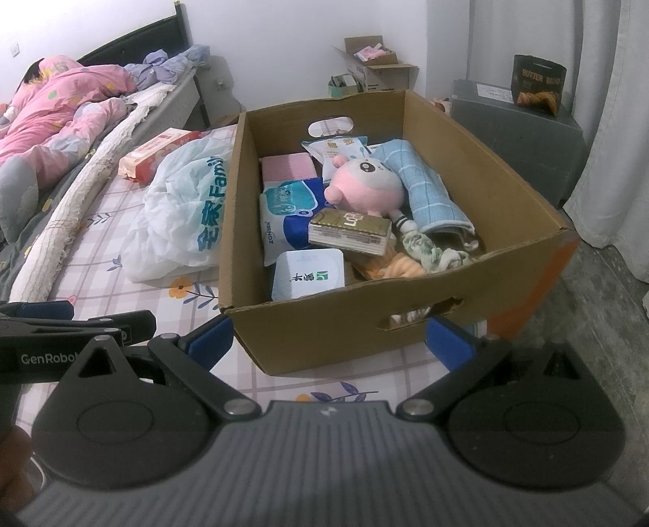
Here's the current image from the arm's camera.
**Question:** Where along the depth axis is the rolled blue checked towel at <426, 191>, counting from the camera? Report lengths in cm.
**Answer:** Depth: 32.9 centimetres.

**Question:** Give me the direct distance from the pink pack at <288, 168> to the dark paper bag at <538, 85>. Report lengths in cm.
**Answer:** About 93.7 centimetres apart.

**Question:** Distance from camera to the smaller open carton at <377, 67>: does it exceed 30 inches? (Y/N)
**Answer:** Y

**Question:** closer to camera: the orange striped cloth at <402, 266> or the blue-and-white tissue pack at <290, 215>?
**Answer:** The orange striped cloth is nearer the lens.

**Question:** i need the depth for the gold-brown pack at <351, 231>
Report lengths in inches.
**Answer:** Its depth is about 10.8 inches.

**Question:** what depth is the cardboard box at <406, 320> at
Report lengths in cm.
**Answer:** Depth: 24.2 centimetres.

